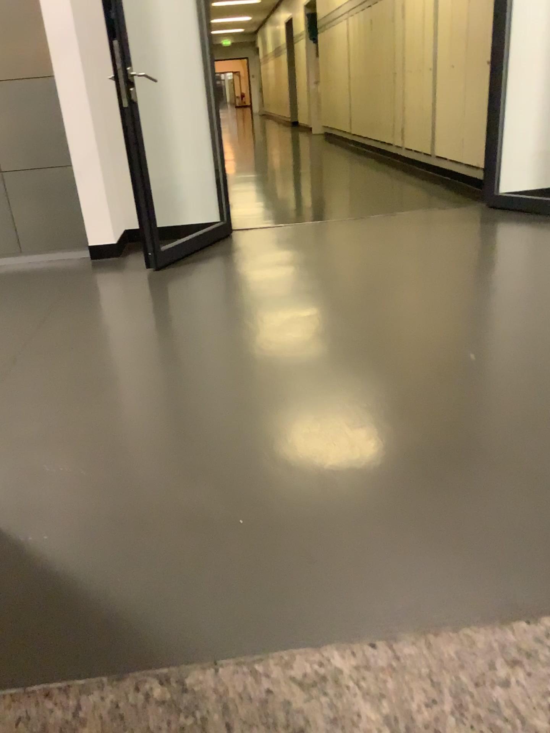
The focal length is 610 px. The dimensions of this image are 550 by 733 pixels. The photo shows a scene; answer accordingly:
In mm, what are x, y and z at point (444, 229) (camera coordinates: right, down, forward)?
(1129, -859, 4016)

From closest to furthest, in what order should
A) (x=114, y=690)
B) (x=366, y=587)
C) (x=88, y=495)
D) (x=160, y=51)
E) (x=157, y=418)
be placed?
(x=114, y=690), (x=366, y=587), (x=88, y=495), (x=157, y=418), (x=160, y=51)

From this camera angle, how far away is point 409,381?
2.06 metres

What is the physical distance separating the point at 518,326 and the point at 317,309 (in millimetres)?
860

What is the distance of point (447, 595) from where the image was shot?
118 centimetres

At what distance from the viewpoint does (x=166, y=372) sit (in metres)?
2.26

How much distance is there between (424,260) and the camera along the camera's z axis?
338 cm

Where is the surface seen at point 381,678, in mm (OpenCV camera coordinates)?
(181, 541, 1023)

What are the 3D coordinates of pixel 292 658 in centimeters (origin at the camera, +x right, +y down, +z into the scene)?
(3, 53, 107)

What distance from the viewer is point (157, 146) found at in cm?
409

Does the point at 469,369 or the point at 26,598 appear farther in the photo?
the point at 469,369

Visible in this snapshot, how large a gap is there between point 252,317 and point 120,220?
5.68 ft

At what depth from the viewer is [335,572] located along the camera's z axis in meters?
1.26

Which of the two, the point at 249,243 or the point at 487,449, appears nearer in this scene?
the point at 487,449

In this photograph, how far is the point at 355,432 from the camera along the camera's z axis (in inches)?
69.8

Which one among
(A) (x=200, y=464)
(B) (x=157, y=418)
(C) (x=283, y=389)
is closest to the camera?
(A) (x=200, y=464)

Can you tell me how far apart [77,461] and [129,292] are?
1.64m

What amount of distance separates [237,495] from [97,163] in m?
3.01

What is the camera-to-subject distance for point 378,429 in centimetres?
178

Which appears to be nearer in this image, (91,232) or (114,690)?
(114,690)

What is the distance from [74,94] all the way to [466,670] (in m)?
3.75

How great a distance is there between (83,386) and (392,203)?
340 centimetres

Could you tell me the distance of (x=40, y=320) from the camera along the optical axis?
291 centimetres
